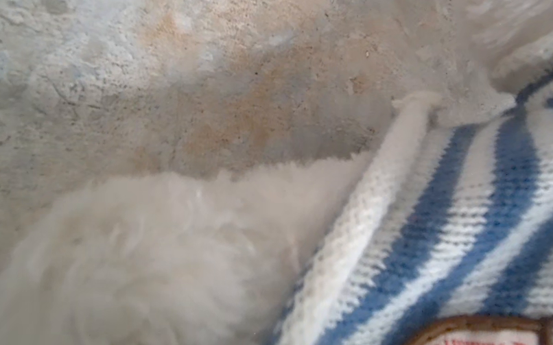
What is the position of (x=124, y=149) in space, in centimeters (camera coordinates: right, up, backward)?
(-4.0, 0.6, -11.9)

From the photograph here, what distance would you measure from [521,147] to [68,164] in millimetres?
98

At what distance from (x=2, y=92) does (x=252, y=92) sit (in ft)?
0.229

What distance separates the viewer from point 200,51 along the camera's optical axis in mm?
131

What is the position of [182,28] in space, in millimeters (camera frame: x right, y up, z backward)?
(-27, 39, -127)

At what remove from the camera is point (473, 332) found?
0.080 meters

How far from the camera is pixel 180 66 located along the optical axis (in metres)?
0.127

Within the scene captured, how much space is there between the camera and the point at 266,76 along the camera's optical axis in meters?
0.148

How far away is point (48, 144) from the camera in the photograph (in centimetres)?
10.7

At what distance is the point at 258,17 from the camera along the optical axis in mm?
143

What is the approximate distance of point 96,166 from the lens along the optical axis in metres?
0.115

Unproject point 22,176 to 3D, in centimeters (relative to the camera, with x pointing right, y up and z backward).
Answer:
(-5.9, 0.0, -10.4)

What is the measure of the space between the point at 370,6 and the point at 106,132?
0.377 feet

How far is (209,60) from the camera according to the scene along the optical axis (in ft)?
0.437

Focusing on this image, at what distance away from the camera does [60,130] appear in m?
0.109

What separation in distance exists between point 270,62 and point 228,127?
0.026m
